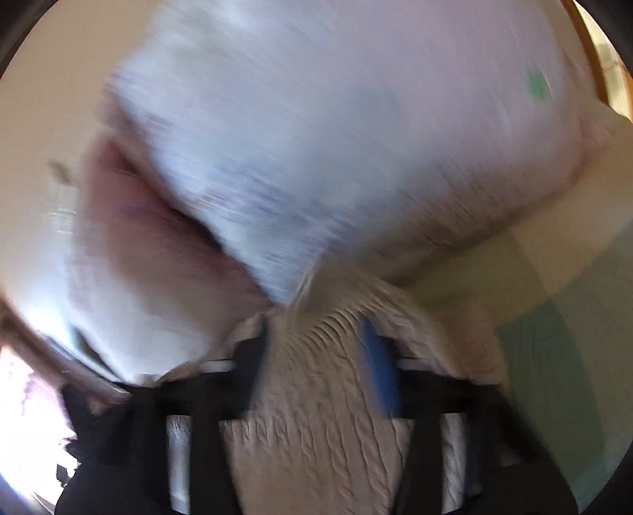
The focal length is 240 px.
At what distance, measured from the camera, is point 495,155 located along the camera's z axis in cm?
11.0

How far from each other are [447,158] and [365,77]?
0.211 ft

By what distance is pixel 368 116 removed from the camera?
0.110 metres

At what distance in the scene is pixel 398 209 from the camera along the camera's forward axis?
148 mm

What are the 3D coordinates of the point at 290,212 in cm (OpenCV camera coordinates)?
(-1.8, -3.2, 16.9)

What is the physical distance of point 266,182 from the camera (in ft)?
0.512

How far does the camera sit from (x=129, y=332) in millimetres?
256

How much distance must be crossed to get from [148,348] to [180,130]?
0.997 ft

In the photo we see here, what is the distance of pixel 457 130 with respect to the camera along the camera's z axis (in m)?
0.104

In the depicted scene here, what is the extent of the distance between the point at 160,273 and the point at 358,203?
22.4 centimetres

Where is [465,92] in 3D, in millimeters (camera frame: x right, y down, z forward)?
(78, -87, 87)

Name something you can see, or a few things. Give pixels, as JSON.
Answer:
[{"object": "cable knit", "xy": [317, 416]}]

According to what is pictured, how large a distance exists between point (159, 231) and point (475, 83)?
30.0 cm

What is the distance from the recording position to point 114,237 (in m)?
0.199

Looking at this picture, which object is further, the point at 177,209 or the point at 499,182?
the point at 177,209

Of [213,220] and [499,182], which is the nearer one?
[499,182]

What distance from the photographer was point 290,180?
0.493 ft
